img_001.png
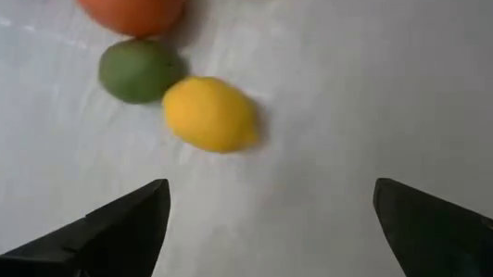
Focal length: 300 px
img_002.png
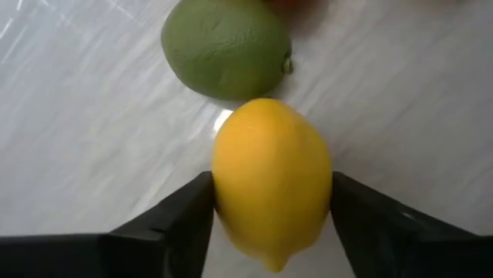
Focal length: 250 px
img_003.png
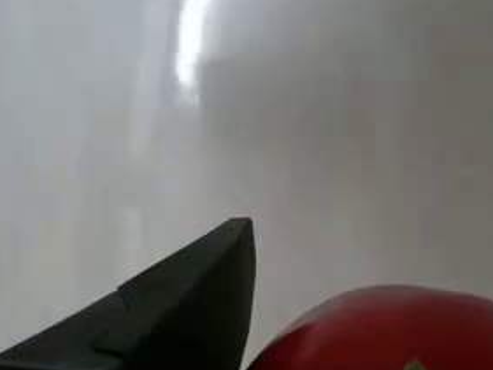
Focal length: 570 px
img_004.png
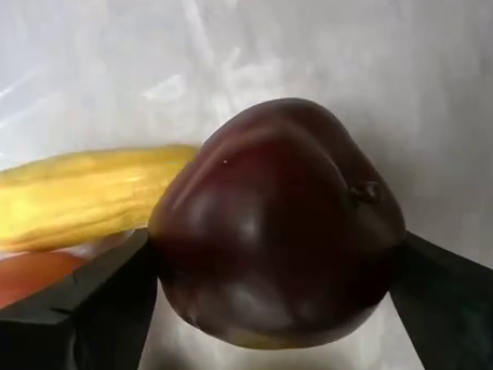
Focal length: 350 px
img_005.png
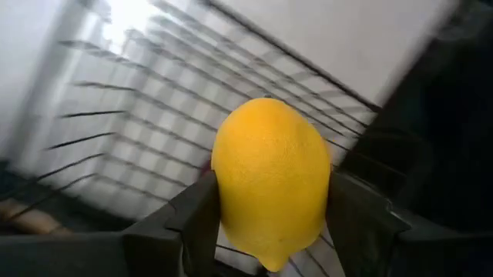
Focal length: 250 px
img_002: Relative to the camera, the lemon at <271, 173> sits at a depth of 8.3 cm.
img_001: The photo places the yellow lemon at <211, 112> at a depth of 18.5 cm.
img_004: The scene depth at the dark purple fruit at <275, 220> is 7.4 cm.
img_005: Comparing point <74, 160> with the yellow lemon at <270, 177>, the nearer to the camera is the yellow lemon at <270, 177>.
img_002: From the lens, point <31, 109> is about 15.1 cm away.
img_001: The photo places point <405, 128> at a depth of 21.9 cm.
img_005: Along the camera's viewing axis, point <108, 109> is 25.6 cm out.
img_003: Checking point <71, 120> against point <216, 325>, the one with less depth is point <216, 325>.
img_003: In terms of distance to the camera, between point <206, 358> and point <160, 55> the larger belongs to point <160, 55>.
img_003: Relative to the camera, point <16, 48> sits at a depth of 22.4 cm.
